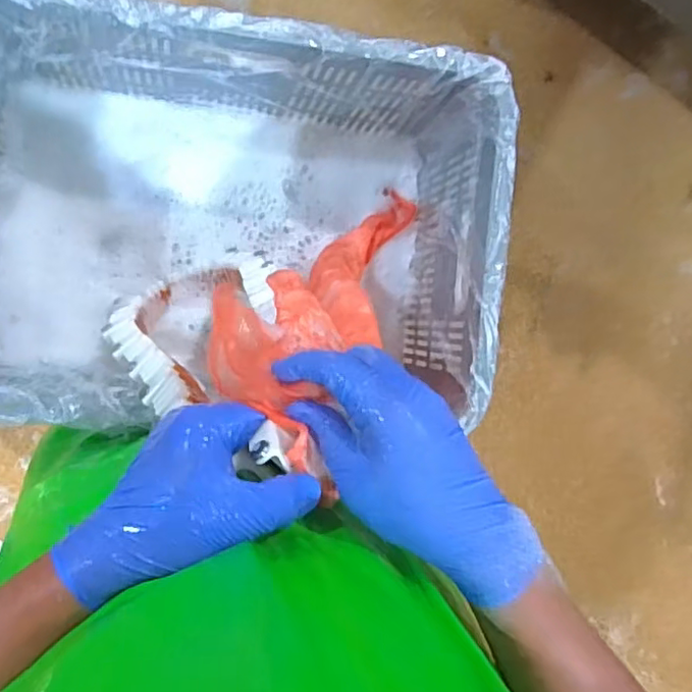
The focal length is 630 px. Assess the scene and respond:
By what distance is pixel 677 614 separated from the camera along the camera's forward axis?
5.326 ft

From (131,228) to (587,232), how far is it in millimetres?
1052

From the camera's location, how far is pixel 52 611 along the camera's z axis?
293mm

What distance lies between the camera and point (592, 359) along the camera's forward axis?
1.516m

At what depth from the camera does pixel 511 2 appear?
56.03 inches

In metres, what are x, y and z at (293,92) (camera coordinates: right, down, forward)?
(-0.056, -0.267, 0.652)

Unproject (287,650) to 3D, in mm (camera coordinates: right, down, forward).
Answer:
(-24, 122, 256)

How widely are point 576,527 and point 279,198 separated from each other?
1.192 m

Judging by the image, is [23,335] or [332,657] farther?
[23,335]

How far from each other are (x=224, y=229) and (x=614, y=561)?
1344 millimetres

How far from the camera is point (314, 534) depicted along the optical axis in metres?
0.361

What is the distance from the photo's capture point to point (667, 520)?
162.0 cm

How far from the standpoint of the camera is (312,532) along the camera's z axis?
36.4cm

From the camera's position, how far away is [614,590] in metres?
1.597

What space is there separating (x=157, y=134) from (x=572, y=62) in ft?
3.664

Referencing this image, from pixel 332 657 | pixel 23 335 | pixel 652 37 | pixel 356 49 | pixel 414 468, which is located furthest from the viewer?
pixel 652 37

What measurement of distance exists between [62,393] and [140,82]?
0.359 metres

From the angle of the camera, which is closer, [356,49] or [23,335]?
[356,49]

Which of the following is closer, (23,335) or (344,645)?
(344,645)

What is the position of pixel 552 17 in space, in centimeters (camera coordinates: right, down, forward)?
(47.1, -75.3, 145.9)

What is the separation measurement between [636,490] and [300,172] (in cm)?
126.4

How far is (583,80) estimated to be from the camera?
57.30 inches

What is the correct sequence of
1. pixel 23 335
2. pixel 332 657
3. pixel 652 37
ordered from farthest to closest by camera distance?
pixel 652 37 > pixel 23 335 > pixel 332 657
